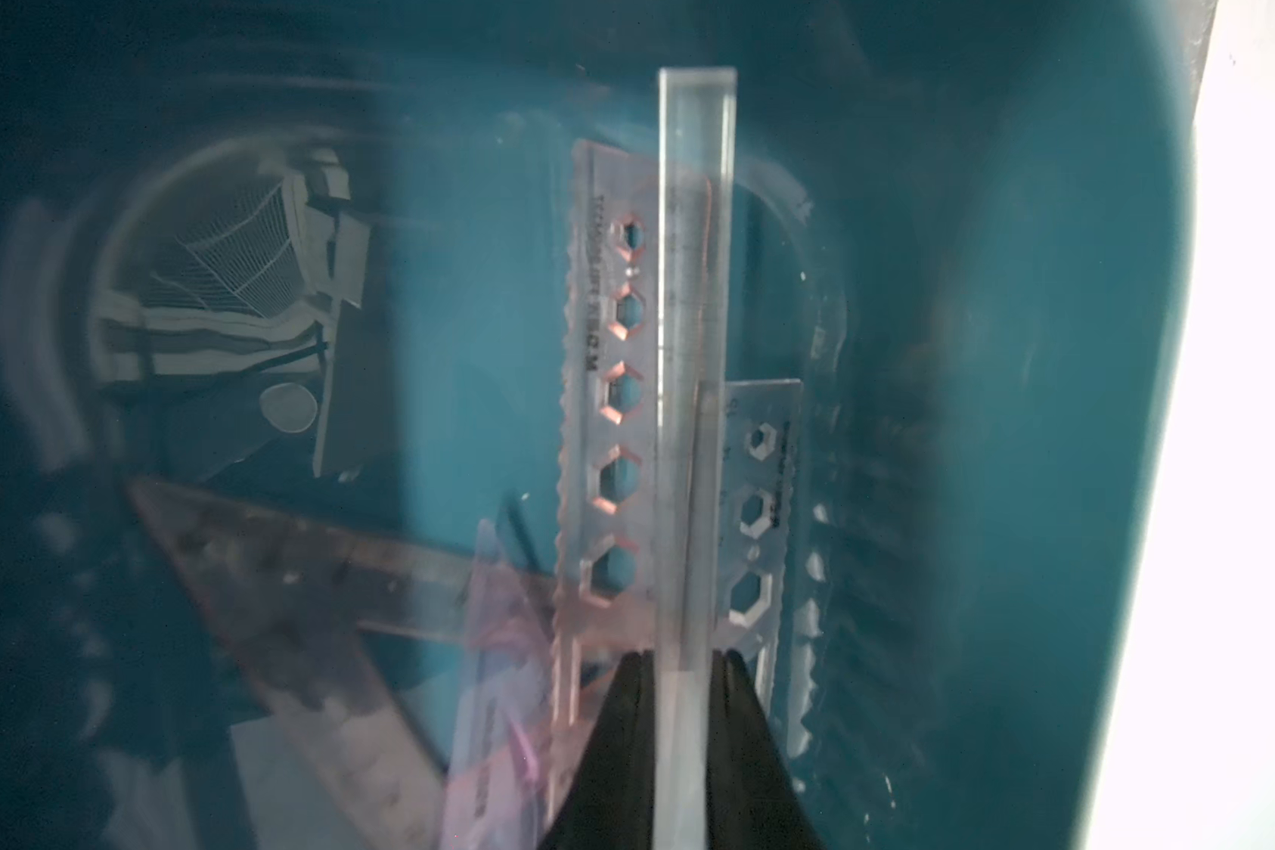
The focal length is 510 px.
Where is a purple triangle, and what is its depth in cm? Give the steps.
Pixel: (494, 663)
Edges: (460, 690), (549, 699)
Size in the image = sqrt((549 - 460)^2 + (699 - 690)^2) = 89 px
Real size: about 1.8 cm
Depth = focal length * real size / size in the image = 510 * 1.8 / 89 = 10.3 cm
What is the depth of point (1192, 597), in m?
0.23
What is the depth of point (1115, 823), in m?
0.24
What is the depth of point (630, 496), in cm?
10.6
